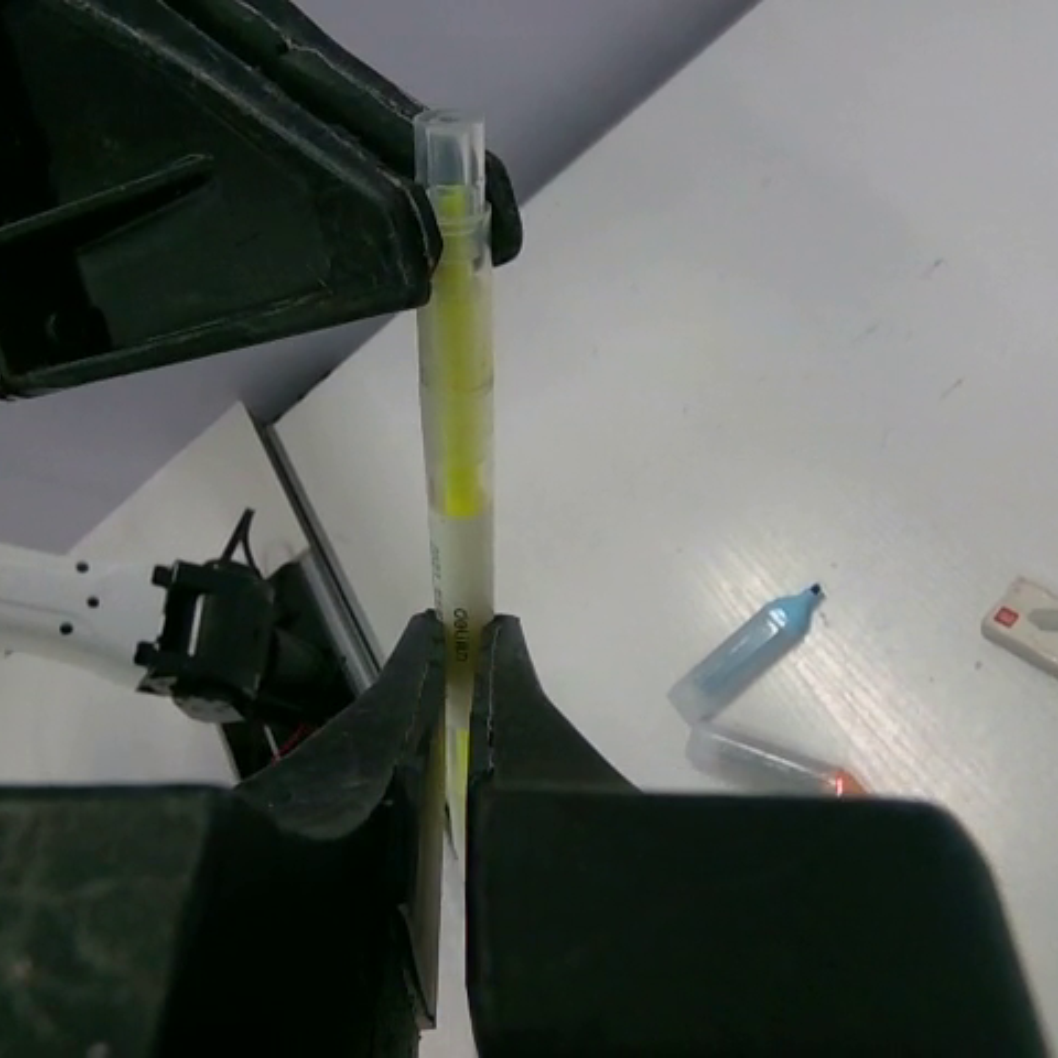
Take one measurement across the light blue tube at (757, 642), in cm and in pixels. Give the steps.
Physical size ~ 10.0 cm
Edge pixels: (682, 711), (818, 589)
Size in the image = sqrt((818 - 682)**2 + (711 - 589)**2) = 183 px
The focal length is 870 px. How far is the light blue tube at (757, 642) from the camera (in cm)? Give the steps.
Depth = focal length * physical size / size in the image = 870 * 10.0 / 183 = 47.5 cm
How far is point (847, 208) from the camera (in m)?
0.57
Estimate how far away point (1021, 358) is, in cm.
47.7
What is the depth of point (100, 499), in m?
0.79
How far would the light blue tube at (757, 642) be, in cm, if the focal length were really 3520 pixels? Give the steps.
Depth = focal length * physical size / size in the image = 3520 * 10.0 / 183 = 192.3 cm
